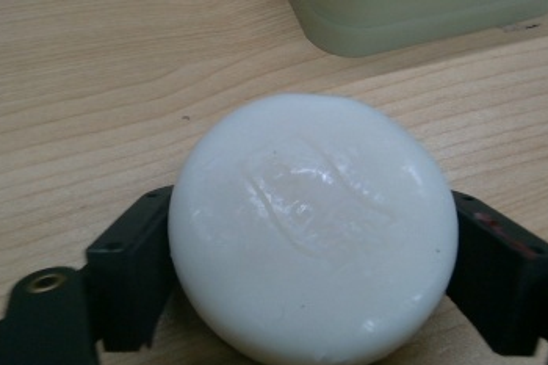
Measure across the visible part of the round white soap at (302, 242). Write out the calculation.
Physical size ≈ 5.6 cm
Edges: (228, 342), (394, 122)
Size in pixels = √((394 − 228)² + (342 − 122)²) = 276 px
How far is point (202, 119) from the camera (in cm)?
12.6
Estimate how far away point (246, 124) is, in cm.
7.2
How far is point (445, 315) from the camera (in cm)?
9.7
